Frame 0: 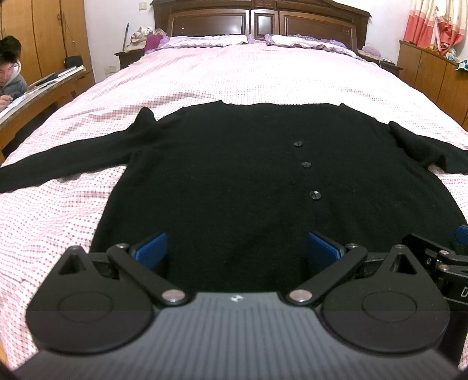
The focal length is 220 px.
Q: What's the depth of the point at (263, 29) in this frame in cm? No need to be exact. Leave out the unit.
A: 164
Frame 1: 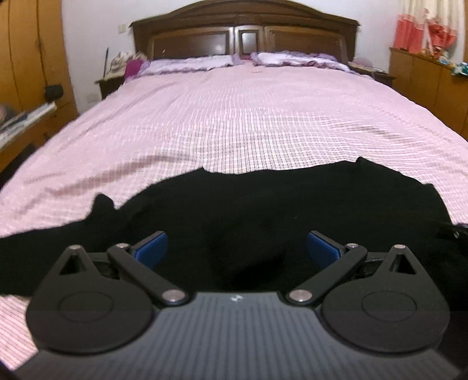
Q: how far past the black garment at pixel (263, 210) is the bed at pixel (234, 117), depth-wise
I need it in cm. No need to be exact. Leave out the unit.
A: 23
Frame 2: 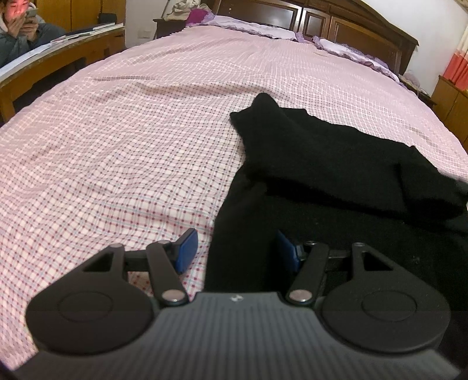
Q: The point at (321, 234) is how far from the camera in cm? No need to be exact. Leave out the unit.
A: 16
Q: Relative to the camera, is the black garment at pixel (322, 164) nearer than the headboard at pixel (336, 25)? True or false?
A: True
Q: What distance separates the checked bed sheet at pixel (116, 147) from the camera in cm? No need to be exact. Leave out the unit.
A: 23
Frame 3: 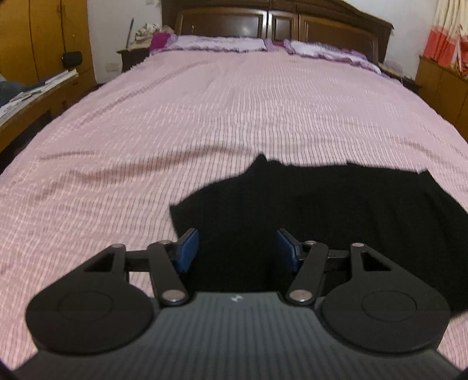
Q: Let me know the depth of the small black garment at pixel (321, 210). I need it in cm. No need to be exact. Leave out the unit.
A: 24
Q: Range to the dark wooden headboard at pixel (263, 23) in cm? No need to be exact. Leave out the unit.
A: 146
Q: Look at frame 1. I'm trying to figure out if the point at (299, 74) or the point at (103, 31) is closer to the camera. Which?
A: point at (299, 74)
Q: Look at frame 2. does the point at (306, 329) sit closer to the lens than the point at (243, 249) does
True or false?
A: True
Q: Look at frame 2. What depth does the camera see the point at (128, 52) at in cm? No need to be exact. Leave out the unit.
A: 62
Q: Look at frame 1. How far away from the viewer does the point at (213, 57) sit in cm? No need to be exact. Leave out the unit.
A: 146
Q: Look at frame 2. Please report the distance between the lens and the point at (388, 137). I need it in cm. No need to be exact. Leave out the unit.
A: 36
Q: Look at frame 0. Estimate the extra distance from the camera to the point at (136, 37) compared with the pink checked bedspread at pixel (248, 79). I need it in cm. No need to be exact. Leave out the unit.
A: 102
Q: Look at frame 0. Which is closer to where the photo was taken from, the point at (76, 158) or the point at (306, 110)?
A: point at (76, 158)
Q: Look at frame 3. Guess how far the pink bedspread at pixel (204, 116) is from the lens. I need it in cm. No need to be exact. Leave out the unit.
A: 42
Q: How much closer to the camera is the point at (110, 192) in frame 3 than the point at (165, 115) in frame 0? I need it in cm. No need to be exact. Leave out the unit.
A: 12
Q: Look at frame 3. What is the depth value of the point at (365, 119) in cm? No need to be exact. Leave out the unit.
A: 45
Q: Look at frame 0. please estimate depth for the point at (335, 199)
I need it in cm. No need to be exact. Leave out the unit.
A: 21
